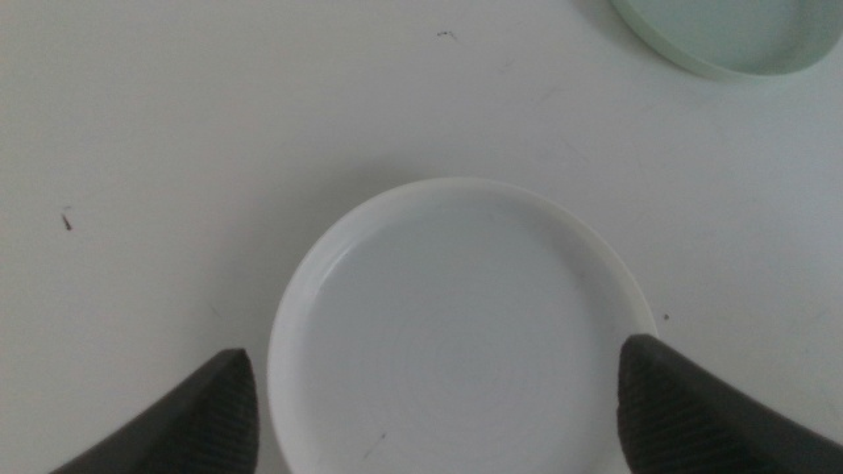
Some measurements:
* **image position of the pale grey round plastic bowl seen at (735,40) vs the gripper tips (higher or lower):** higher
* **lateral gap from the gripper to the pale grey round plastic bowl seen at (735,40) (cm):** right: 21.2
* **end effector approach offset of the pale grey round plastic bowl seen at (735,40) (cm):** 32.9
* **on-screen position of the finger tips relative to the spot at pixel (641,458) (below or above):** above
